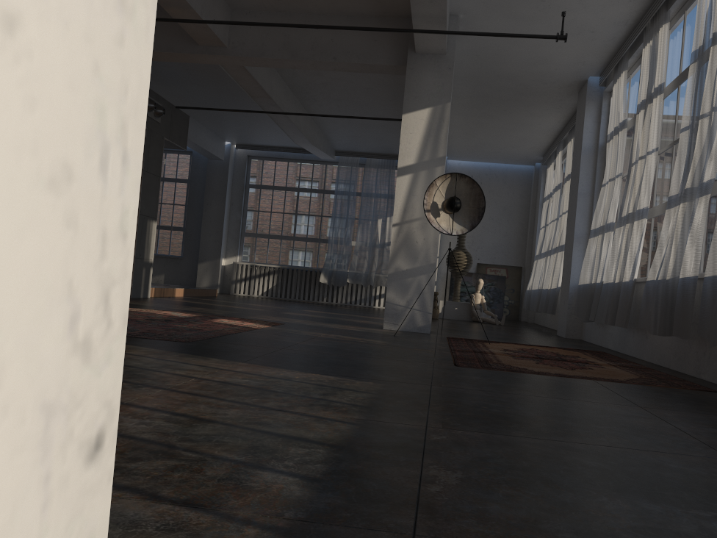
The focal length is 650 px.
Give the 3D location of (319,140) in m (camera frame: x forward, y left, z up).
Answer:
(14.89, 0.89, 2.93)

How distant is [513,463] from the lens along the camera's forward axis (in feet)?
6.48

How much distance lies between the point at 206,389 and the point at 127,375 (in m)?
0.46

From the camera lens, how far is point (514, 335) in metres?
9.29

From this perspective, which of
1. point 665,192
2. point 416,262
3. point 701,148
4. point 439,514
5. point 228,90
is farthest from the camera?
point 228,90

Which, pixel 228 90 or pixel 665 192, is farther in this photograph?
pixel 228 90

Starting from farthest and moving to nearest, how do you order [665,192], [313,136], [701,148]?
[313,136] > [665,192] > [701,148]

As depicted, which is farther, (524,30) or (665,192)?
(524,30)

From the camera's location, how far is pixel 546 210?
46.8ft

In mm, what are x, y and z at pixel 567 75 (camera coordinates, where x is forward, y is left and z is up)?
(9822, -3163, 2930)

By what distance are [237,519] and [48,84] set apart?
1196mm

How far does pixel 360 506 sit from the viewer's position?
148 centimetres

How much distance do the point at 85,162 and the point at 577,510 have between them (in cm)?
154

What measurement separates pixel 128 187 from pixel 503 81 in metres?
10.7

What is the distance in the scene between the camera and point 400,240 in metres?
8.10

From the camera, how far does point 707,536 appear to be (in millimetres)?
1455

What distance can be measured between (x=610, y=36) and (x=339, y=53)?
3.47 metres

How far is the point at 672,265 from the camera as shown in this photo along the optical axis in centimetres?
551

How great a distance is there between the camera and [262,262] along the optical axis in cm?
1745

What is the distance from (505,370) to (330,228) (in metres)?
12.8

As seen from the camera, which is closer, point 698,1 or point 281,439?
point 281,439

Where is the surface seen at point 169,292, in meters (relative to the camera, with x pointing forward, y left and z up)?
(12.25, 3.52, -0.43)

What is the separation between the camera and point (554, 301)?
11804 mm
